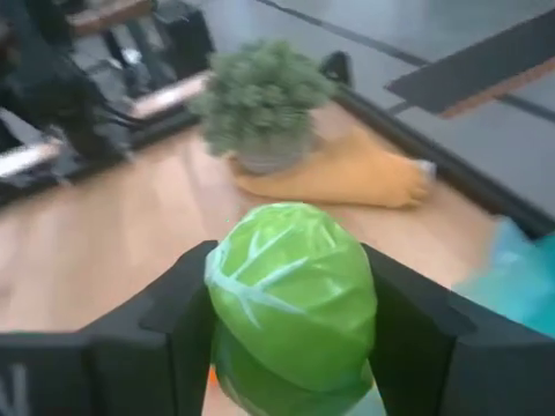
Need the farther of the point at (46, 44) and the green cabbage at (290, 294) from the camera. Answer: The point at (46, 44).
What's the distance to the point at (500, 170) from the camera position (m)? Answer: Roughly 1.566 m.
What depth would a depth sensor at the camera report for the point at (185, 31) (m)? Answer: Roughly 2.196 m.
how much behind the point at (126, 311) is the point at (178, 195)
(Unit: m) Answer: Roughly 0.410 m.
